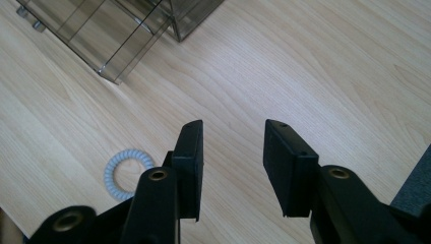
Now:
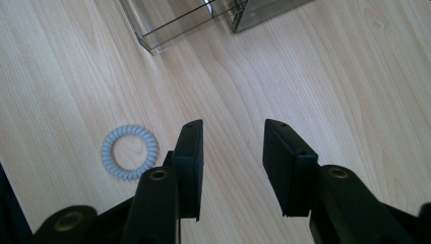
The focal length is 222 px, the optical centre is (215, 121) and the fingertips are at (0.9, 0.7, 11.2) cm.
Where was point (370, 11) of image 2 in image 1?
out of view
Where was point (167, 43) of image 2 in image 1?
[125, 70]
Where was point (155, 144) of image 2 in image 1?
[149, 158]
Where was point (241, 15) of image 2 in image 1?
[175, 23]
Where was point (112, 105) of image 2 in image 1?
[101, 141]
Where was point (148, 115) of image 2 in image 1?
[135, 137]
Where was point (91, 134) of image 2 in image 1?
[92, 173]
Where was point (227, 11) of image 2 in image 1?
[163, 25]
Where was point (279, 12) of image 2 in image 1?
[210, 11]
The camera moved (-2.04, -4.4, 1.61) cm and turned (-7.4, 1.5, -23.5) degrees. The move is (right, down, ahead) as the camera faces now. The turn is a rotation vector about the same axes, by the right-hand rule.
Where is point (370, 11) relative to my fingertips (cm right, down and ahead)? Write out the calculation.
In image 1: out of view, so can't triangulate
Estimated depth ≈ 25.5 cm
Right of the camera ≈ 18.1 cm
Down from the camera ≈ -12.8 cm
Offset = (right, down, depth) - fingertips = (18.1, -12.8, 25.5) - (0.9, 0.7, 11.2) = (17.2, -13.5, 14.3) cm
Would the fingertips close on that exact spot? no
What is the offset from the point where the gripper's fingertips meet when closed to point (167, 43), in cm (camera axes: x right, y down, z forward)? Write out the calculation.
In image 1: (125, 70)
Lens distortion: small
Without the rotation = (125, 70) rotated by (7.4, -1.5, 23.5) degrees = (149, 3)
Shift in y = 3 - 43 = -40 px
Pixels from centre = 3 - 121 = -118 px
Depth = (focal length × move down - pixels from centre × move ahead) / shift = (222 × (-4.4) - (-118) × 1.61) / (-40) = (-976.8 - (-189.98)) / (-40) = -786.82 / (-40) = 19.7 cm
Right of the camera = (x - centre x) × depth / focal length = (167 - 215) × 19.7 / 222 = -4.3 cm
Down from the camera = (y - centre y) × depth / focal length = (43 - 121) × 19.7 / 222 = -6.9 cm
Offset = (right, down, depth) - fingertips = (-4.3, -6.9, 19.7) - (0.9, 0.7, 11.2) = (-5.2, -7.6, 8.5) cm
Would the fingertips close on that exact spot? no
